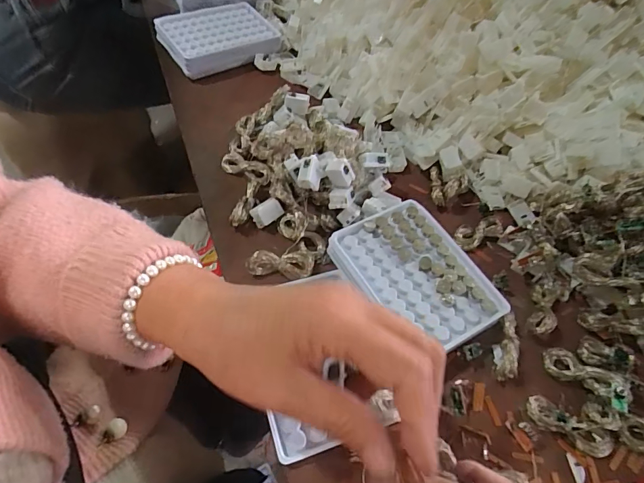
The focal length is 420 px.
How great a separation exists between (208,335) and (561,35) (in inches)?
19.72

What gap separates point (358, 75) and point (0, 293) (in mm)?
398

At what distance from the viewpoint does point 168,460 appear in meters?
0.366

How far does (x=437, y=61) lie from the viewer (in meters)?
0.467

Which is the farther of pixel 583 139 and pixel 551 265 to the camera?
pixel 583 139

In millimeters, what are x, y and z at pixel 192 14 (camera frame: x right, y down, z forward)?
(-168, -294, 538)

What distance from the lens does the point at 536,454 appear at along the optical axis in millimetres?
302

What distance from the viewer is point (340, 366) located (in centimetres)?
21.0

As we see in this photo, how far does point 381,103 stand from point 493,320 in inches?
10.71

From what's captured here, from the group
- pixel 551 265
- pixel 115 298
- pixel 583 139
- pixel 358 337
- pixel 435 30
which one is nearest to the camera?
pixel 358 337

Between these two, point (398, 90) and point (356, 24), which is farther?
point (356, 24)

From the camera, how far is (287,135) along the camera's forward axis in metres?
0.382

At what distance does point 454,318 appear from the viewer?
32.9cm

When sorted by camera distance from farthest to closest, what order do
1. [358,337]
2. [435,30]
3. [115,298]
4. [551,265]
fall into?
[435,30], [551,265], [115,298], [358,337]

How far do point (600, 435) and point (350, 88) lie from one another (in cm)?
40.9

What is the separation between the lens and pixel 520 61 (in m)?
0.447

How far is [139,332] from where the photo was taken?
0.234 metres

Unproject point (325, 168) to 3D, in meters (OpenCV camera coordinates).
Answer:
(0.003, -0.066, 0.376)

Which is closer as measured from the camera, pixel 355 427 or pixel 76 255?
pixel 355 427

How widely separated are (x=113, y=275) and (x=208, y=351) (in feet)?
0.236

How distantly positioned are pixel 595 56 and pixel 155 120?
133.8cm

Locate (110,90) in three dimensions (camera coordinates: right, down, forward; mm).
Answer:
(-450, -321, 885)

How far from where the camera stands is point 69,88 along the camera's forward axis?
882 millimetres
